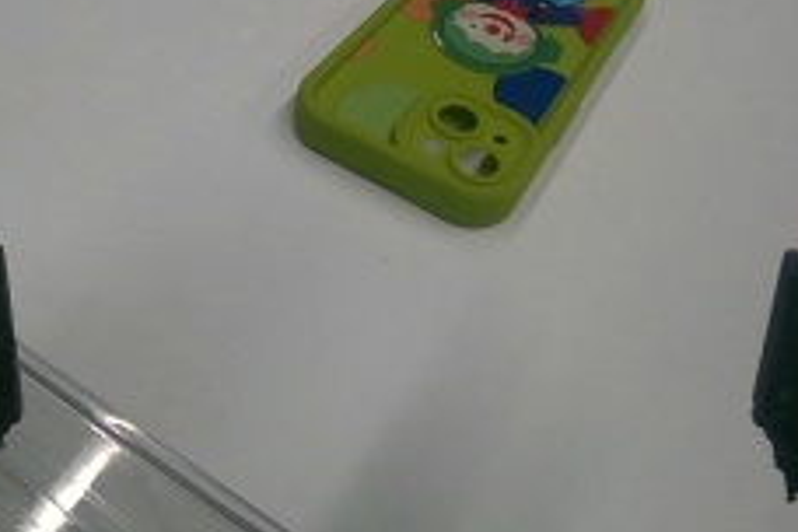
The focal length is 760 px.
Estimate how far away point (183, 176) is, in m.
0.222
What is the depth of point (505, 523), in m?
0.166
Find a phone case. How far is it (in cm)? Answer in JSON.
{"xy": [439, 99], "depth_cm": 23.6}
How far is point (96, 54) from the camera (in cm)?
25.4
